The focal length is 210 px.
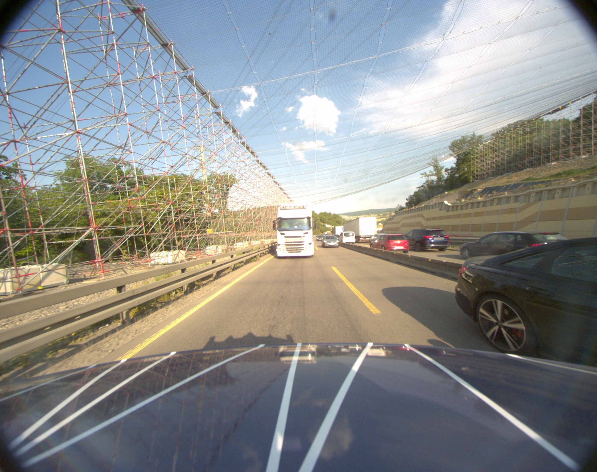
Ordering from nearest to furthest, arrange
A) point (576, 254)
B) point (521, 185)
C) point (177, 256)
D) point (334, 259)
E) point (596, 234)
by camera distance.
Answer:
point (576, 254), point (334, 259), point (177, 256), point (596, 234), point (521, 185)

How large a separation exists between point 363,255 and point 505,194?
71820 millimetres

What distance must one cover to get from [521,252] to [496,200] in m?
80.9

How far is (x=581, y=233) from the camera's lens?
41.1 meters

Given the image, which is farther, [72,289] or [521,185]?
[521,185]

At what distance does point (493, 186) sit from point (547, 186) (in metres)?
29.8

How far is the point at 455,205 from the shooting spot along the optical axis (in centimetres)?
7847

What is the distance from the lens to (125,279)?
9860 millimetres

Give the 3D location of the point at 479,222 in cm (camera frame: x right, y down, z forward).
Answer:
(5654, -496, 6577)

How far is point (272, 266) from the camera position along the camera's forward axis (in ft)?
37.6

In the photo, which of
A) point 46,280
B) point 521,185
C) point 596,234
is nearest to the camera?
point 46,280

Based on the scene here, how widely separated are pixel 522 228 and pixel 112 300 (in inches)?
3017

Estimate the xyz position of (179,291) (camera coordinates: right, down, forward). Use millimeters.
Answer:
(-2857, 1257, 4988)

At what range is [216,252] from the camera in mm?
21084

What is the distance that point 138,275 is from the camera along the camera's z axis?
11012 mm

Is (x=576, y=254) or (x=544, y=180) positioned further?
(x=544, y=180)

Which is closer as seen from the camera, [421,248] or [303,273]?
[303,273]

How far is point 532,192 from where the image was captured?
51.1m

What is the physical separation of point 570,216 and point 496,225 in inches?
657

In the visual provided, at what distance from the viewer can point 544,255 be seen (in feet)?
7.50

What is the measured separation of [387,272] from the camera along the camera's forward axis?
8.41 meters

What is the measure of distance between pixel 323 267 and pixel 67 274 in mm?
10982

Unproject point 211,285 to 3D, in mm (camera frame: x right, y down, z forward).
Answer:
(-3123, 1656, 7389)
